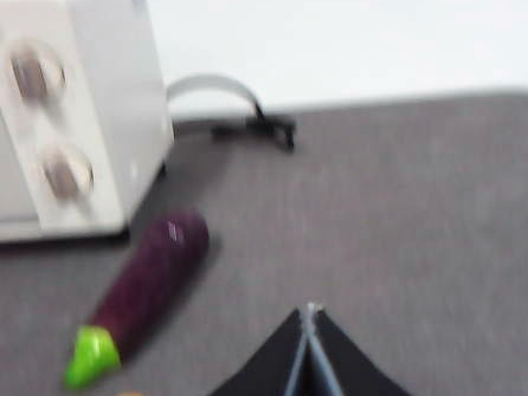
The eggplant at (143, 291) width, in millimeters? About 38 mm
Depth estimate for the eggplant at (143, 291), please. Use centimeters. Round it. About 34 cm
